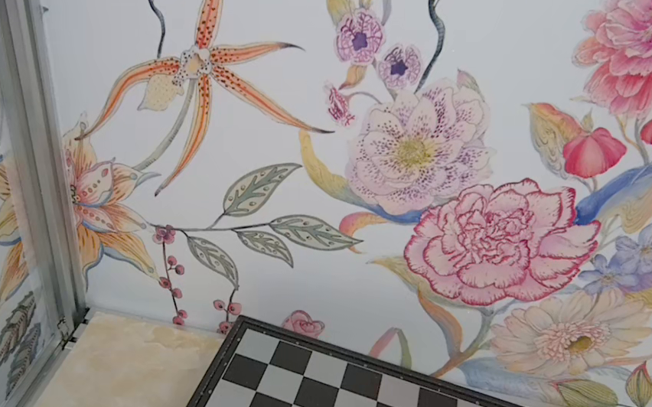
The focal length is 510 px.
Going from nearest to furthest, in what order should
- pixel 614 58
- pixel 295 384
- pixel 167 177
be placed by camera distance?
pixel 614 58
pixel 295 384
pixel 167 177

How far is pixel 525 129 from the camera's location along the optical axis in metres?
0.456

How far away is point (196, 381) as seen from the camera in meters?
0.492

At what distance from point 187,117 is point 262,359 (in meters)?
0.224

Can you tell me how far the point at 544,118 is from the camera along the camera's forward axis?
0.452 m

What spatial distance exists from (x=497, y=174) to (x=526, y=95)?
64 millimetres

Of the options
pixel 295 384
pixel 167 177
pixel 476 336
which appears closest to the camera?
pixel 295 384

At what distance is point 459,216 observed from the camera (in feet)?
1.624

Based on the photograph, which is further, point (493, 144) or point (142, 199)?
point (142, 199)

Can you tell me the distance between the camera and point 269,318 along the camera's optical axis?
56.6 centimetres

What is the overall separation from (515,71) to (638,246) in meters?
0.190

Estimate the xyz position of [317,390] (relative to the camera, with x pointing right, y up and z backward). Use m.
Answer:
(-0.010, -0.163, -0.463)

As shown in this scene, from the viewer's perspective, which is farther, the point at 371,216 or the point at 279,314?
the point at 279,314

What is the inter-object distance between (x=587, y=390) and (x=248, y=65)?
467 mm

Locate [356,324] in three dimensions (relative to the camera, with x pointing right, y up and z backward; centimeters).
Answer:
(3.0, -12.5, -56.0)

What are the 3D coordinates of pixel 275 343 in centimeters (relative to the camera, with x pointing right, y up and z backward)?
(-5.3, -13.3, -50.4)

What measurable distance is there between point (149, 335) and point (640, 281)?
1.575 ft

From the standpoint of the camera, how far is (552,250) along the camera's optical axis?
50.2 centimetres

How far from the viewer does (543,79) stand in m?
0.439

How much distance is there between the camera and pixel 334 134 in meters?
0.468

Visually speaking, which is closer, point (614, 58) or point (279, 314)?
point (614, 58)

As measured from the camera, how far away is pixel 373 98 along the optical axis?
17.85 inches

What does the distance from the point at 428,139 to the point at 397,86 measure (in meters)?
0.051
